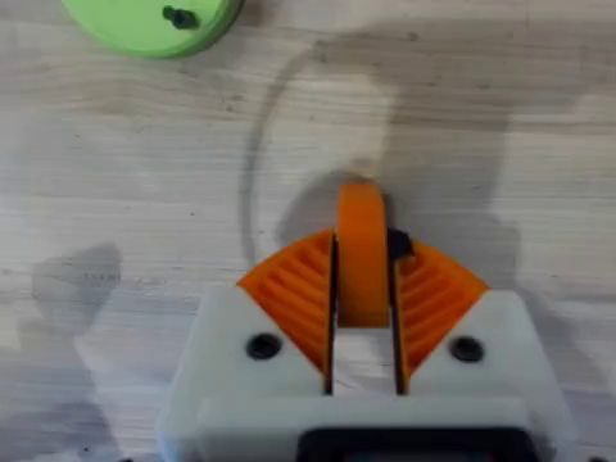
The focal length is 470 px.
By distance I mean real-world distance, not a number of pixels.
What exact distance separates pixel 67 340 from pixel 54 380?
0.101 ft

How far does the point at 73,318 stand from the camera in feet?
0.97

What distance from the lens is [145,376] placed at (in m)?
0.30

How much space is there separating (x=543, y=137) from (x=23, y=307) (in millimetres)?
311

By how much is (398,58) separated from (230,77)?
0.09m

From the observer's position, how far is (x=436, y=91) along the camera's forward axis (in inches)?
8.99

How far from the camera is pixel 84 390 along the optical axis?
0.31 metres

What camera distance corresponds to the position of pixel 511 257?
0.804 feet

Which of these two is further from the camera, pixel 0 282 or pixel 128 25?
pixel 0 282

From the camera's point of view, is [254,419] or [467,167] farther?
[467,167]

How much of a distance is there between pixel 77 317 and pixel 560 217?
0.28m

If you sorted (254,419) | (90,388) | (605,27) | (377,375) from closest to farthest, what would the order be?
1. (254,419)
2. (605,27)
3. (377,375)
4. (90,388)

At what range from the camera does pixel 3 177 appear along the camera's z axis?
0.909 ft

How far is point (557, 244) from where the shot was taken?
239mm

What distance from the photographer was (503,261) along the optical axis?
0.808ft

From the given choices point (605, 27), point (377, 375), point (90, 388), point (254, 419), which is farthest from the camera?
point (90, 388)

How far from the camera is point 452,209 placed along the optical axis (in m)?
0.24

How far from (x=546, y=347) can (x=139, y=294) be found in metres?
0.24

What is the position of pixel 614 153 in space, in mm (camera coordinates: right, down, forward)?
(155, -39, 223)

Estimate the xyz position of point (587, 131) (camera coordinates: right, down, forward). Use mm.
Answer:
(140, -50, 222)

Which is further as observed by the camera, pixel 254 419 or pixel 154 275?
pixel 154 275

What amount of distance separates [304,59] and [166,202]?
108mm

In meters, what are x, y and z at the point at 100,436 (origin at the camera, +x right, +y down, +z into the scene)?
(-0.132, 0.132, 0.318)
